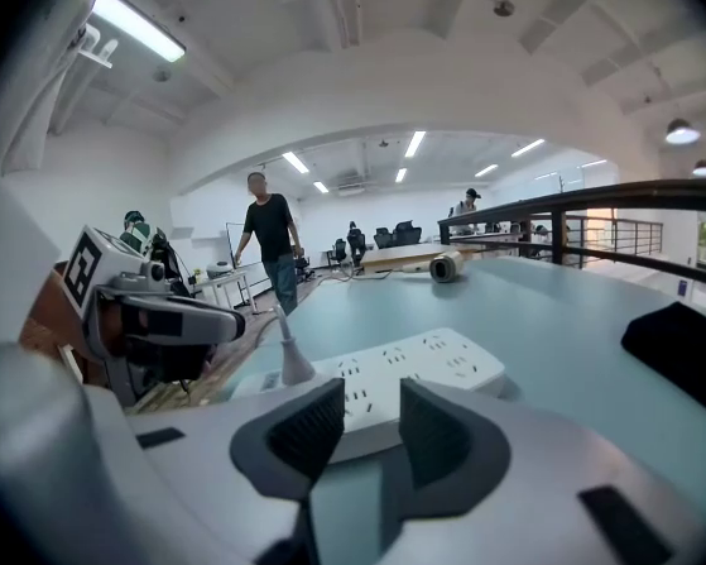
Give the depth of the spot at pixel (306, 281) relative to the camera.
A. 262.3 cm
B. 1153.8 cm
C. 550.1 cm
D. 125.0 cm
C. 550.1 cm
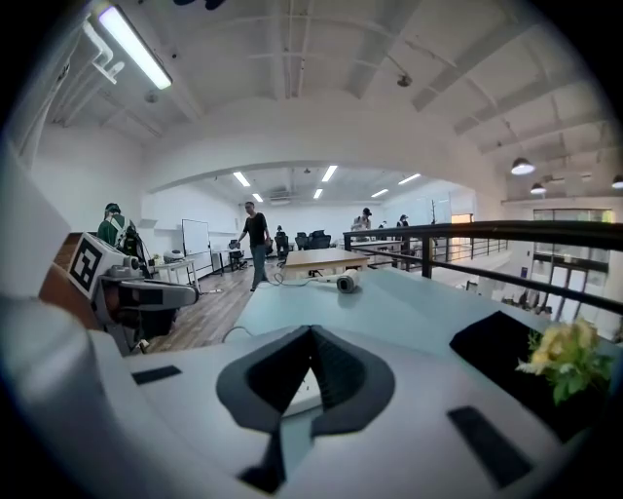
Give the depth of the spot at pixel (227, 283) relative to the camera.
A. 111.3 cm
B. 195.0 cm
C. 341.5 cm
C. 341.5 cm
